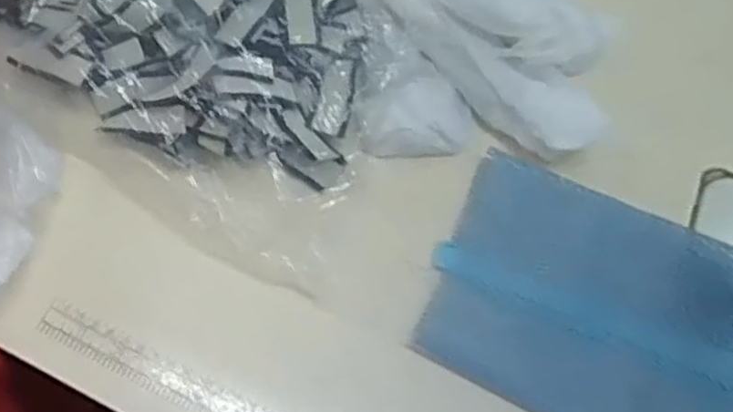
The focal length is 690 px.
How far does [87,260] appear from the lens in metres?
0.399

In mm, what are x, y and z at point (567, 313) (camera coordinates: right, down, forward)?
(112, 62, 440)

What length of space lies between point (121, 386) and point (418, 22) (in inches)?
11.67

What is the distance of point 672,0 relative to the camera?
580mm

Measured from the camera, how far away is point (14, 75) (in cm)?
41.2

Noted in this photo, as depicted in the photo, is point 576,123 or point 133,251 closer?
point 133,251

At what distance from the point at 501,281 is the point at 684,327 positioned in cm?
10.3

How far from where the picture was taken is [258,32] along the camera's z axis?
0.451m

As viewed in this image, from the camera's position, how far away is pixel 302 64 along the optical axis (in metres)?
0.451

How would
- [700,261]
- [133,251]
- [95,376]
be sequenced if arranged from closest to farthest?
[95,376], [133,251], [700,261]

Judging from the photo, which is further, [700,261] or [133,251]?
[700,261]

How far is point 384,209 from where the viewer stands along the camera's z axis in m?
0.433

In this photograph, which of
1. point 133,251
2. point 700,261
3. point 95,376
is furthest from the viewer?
point 700,261

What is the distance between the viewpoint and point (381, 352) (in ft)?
1.373

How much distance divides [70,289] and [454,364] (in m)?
0.229

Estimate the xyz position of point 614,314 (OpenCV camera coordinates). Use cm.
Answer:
(13.8, 6.2, 44.4)

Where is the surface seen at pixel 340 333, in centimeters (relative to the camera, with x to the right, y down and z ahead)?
(-1.8, 7.6, 42.1)

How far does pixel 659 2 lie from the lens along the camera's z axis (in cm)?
58.4

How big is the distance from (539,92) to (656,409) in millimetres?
195

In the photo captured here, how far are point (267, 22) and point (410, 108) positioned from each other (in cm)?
10.9

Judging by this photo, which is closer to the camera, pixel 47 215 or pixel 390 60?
pixel 47 215

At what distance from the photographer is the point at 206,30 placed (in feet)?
1.396

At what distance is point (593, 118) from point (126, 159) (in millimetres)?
301
